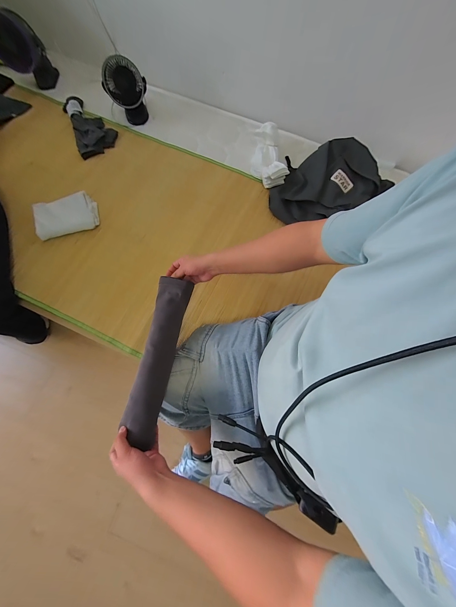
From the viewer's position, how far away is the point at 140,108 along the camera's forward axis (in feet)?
2.917

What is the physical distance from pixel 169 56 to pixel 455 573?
1290 mm

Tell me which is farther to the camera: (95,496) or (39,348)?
(39,348)

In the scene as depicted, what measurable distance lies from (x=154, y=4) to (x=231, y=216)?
2.022ft

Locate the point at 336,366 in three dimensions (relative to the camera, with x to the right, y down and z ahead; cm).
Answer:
(11.6, 6.7, 23.1)

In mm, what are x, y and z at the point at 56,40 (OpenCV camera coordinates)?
(-726, -1117, 921)

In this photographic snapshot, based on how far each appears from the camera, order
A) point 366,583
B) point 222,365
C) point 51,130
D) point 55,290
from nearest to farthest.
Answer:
point 366,583 → point 222,365 → point 55,290 → point 51,130

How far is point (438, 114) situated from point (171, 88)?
1.065m

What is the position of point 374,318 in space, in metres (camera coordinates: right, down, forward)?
(0.141, 0.015, 0.209)

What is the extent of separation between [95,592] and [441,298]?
1320 millimetres

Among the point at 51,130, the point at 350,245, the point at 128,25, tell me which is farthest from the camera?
the point at 51,130

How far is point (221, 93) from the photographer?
854 mm

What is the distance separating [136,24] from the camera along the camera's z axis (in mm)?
733

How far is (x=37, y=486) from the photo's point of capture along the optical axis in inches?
32.44

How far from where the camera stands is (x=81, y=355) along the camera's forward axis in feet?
3.206

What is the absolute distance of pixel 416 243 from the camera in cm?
18.7

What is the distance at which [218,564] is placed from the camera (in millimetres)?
270

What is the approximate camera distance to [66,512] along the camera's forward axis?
80.8 centimetres

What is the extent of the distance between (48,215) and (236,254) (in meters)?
0.687

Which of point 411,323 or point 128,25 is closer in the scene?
point 411,323

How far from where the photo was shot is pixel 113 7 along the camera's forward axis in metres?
0.724

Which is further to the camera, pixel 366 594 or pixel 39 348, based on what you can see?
pixel 39 348

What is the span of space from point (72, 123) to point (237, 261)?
1018 millimetres
